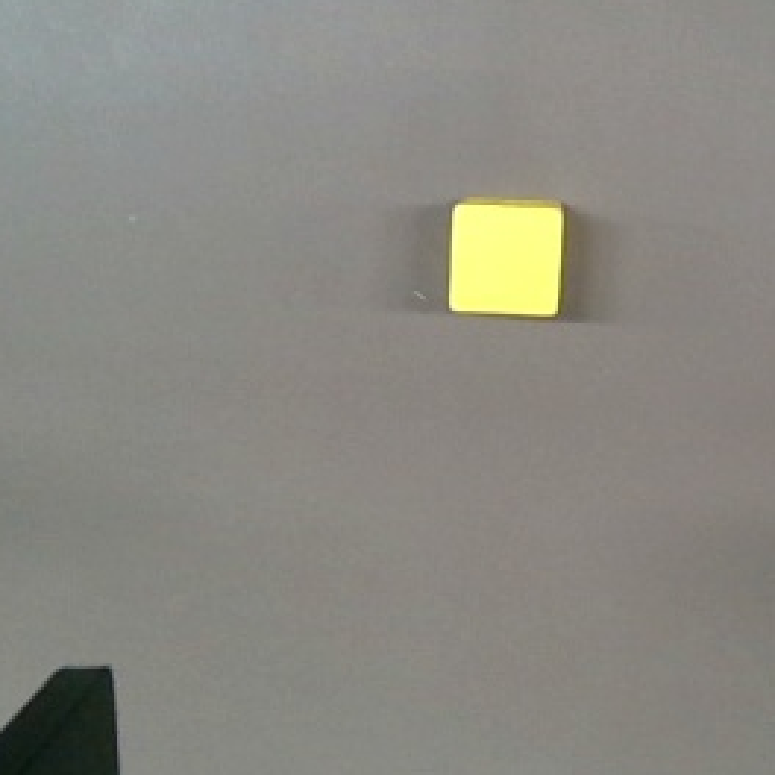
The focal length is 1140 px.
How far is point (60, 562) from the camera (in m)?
0.602
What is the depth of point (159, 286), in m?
0.577
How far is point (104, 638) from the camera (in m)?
0.607
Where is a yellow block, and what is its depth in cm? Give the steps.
Location: (506, 242)
Opposite edges: (506, 201), (506, 315)
Apparent size = 315 - 201 = 114 px
True size ≈ 5.2 cm
Depth = focal length × true size / apparent size = 1140 × 5.2 / 114 = 52.0 cm
